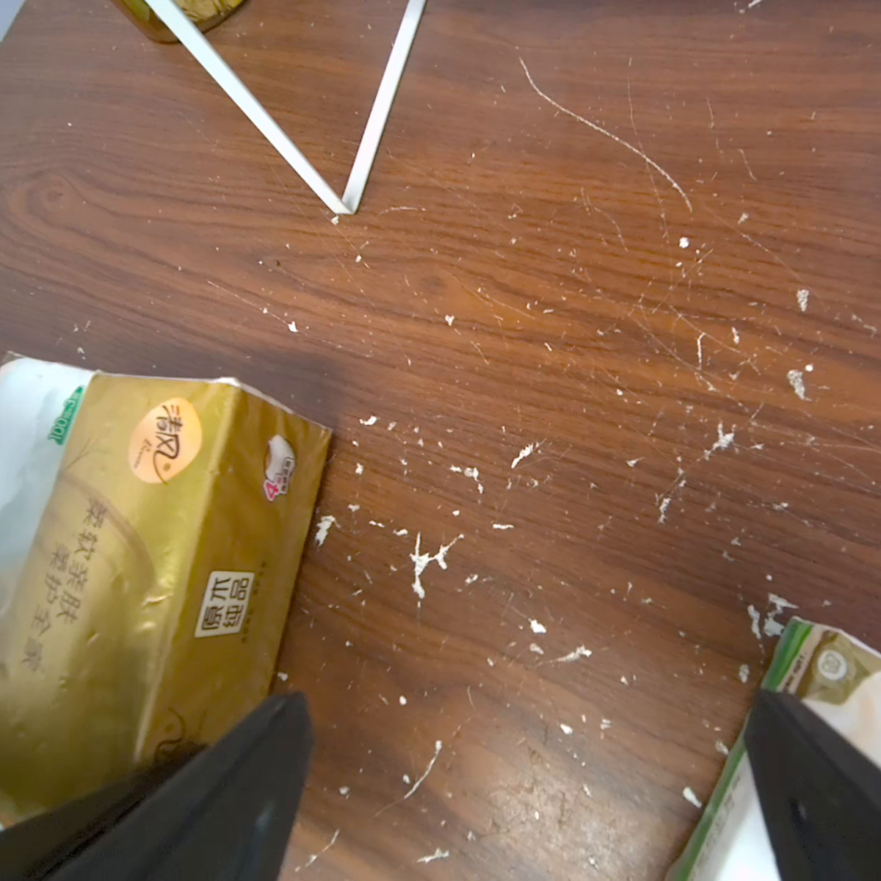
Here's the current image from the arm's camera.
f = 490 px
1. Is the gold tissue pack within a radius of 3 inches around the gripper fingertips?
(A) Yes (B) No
B
